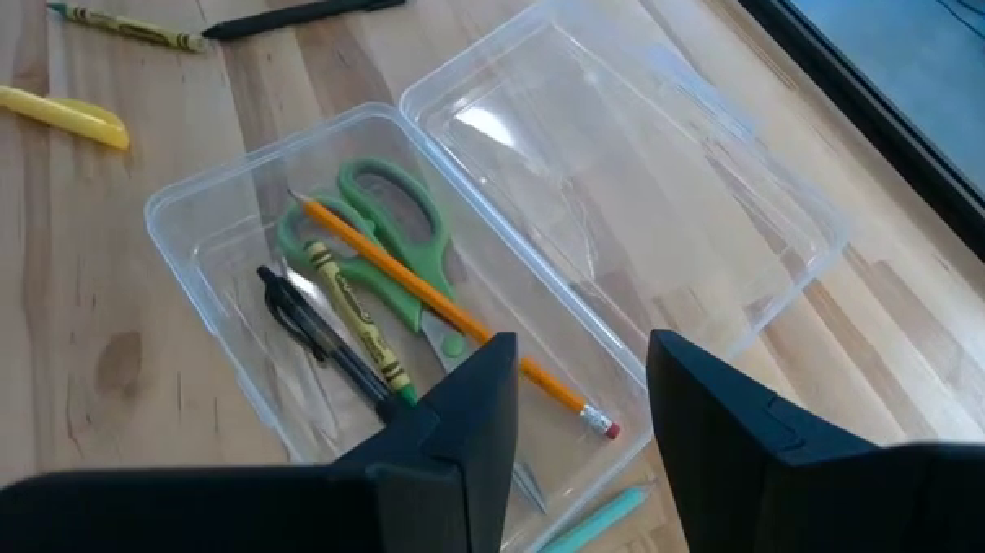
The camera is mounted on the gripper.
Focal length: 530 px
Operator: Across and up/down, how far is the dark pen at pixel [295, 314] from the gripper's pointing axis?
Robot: left 11.8 centimeters, down 5.0 centimeters
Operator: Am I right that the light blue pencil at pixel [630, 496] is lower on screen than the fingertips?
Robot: yes
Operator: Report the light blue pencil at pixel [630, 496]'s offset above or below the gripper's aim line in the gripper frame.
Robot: down 11.8 centimeters
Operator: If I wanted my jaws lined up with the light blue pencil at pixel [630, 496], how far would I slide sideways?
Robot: right 3.3 centimeters
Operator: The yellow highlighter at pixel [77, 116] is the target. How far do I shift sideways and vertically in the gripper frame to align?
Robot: left 24.6 centimeters, up 3.3 centimeters
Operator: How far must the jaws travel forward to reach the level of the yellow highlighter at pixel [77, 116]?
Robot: 18.5 centimeters
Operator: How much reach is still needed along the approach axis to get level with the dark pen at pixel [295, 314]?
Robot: 12.1 centimeters
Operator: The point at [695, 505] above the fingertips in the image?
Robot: no
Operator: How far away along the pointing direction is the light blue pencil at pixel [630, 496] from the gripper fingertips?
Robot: 8.2 centimeters
